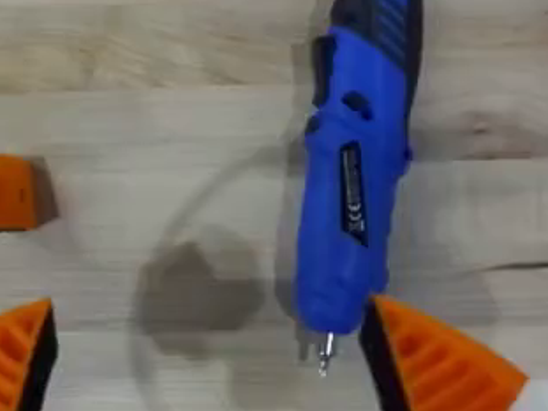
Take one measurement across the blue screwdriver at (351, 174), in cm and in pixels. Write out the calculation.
True size ≈ 4.6 cm
Endpoints: (308, 171), (399, 178)
Size in the image = √((399 - 308)² + (178 - 171)²) = 91 px
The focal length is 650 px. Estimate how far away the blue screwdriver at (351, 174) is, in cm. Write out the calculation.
Distance from the camera = focal length · true size / size in the image = 650 · 4.6 / 91 = 32.9 cm
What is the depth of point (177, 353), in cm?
37.4
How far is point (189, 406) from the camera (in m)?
0.377
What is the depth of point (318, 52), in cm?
33.2
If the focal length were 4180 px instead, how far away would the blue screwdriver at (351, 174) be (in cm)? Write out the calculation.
Distance from the camera = focal length · true size / size in the image = 4180 · 4.6 / 91 = 211.3 cm
